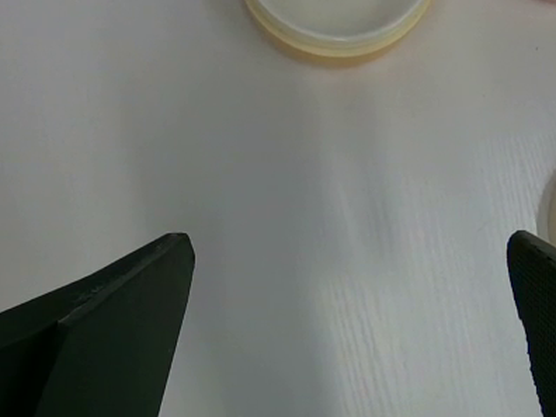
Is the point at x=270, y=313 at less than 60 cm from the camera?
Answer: Yep.
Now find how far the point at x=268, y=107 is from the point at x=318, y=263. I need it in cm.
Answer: Roughly 10.1 cm in a straight line.
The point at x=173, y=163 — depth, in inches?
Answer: That's 13.5 in.
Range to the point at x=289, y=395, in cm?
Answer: Maybe 34.3 cm.
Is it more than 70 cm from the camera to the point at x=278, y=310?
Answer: Nope.
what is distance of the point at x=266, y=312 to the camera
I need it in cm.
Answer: Estimated at 34.3 cm.
